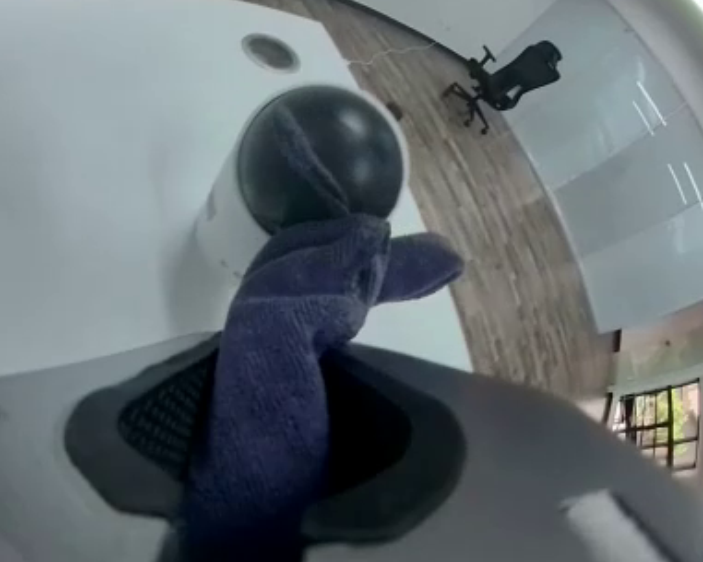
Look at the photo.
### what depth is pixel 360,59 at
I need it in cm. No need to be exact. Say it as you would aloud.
One hundred seventy-four centimetres

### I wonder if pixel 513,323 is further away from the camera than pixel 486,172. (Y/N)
N

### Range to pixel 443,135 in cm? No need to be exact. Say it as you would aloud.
Two hundred six centimetres

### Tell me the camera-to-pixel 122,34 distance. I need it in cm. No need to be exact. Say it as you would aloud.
Twelve centimetres

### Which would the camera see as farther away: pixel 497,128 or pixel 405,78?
Pixel 497,128

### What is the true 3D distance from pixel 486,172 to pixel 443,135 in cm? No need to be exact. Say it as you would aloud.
Fifty-five centimetres

